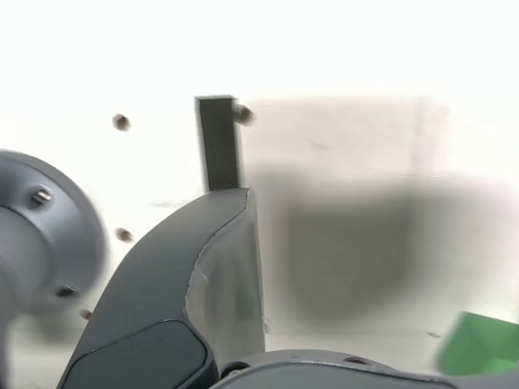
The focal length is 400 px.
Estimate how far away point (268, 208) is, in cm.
22.5
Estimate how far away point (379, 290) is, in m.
0.244
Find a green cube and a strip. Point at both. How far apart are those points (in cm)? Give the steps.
Green cube: pixel (480, 344), depth ≈ 22.6 cm
Strip: pixel (217, 141), depth ≈ 21.0 cm
Offset across the image ≈ 18.5 cm
Depth offset = 22.6 - 21.0 = 1.6 cm
Distance = √(offset across the image² + depth offset²) = √(18.5² + 1.6²) = 18.6 cm
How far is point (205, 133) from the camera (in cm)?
20.9
